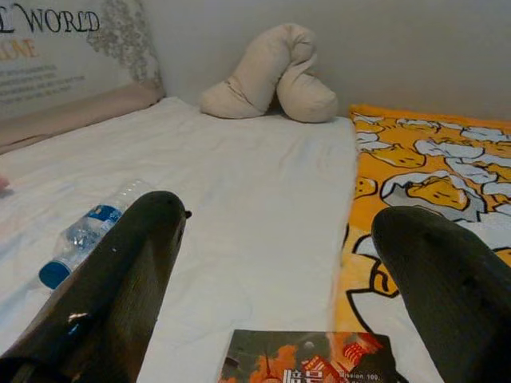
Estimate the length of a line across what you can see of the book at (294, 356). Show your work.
True span: about 13.9 cm
Edges: (226, 356), (392, 356)
Apparent span = 392 - 226 = 166 px
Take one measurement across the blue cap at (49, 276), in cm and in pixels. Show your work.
True span: about 2.8 cm
Edges: (43, 283), (62, 264)
Apparent span = sqrt((62 - 43)^2 + (283 - 264)^2) = 27 px
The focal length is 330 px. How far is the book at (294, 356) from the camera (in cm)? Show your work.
Distance = focal length * true span / apparent span = 330 * 13.9 / 166 = 27.6 cm
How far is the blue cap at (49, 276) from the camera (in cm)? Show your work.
Distance = focal length * true span / apparent span = 330 * 2.8 / 27 = 34.2 cm
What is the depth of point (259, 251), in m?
0.434
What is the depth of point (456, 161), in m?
0.729
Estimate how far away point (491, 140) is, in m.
0.879
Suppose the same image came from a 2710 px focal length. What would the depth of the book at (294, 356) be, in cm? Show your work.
Distance = focal length * true span / apparent span = 2710 * 13.9 / 166 = 226.9 cm
